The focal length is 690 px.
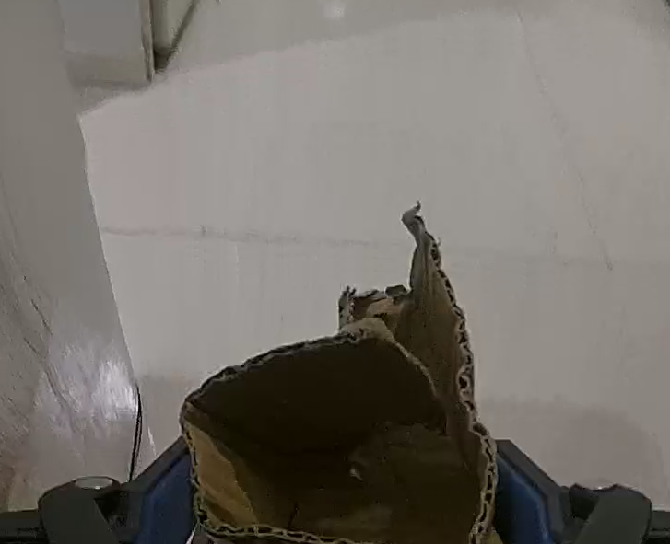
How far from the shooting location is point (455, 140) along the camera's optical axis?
3.391 feet

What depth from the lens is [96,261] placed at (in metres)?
0.495

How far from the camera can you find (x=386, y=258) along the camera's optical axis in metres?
0.874

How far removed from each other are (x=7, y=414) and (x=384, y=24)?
1.090 m

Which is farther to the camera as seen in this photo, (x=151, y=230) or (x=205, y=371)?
(x=151, y=230)

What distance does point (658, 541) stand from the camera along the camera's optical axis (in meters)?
0.090

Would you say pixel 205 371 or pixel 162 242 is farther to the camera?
pixel 162 242

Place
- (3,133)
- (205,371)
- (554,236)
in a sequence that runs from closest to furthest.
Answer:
1. (3,133)
2. (205,371)
3. (554,236)

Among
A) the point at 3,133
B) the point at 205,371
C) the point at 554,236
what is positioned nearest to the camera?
the point at 3,133

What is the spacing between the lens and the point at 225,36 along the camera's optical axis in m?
1.152

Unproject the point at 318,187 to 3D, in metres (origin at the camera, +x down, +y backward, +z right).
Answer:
(-0.116, -0.938, -0.023)

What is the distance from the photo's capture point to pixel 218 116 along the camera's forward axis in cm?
101.2

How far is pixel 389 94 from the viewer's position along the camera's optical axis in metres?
1.086

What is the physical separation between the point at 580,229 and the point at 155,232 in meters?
0.586

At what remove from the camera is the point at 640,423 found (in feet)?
2.476

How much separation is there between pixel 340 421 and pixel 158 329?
25.89 inches

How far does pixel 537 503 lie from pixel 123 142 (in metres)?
0.946

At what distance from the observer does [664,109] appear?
3.857ft

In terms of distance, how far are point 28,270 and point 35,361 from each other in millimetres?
52

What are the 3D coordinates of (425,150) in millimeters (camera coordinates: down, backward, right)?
(-181, -1010, 134)

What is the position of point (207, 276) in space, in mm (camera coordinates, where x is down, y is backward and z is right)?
(5, -825, -154)

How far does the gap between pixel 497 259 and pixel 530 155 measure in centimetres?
23.5
